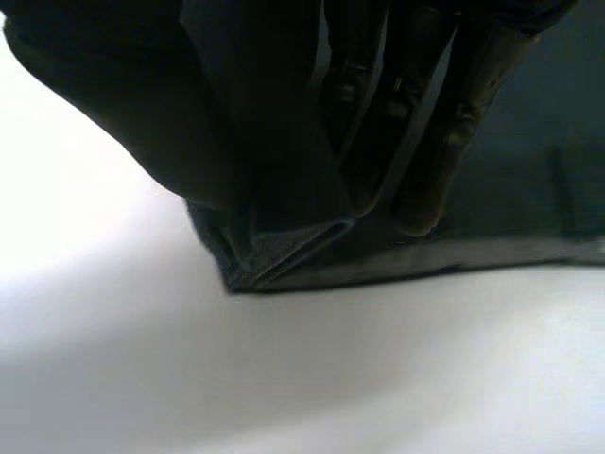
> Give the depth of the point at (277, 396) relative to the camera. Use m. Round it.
I'd estimate 0.30 m.
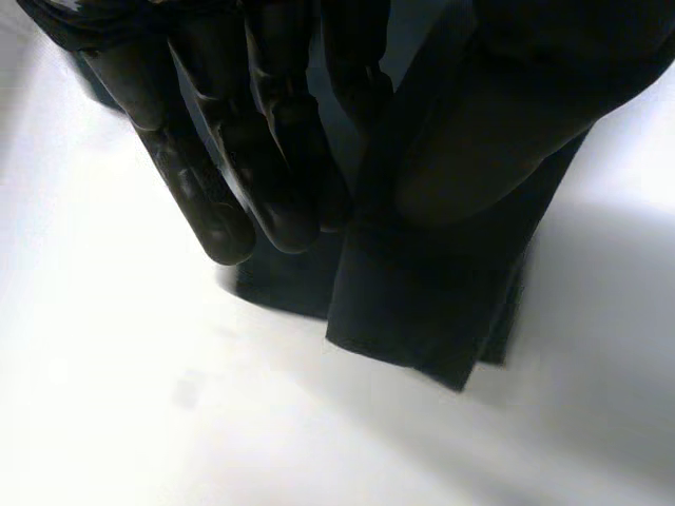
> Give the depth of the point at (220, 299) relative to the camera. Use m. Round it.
I'd estimate 0.39 m.
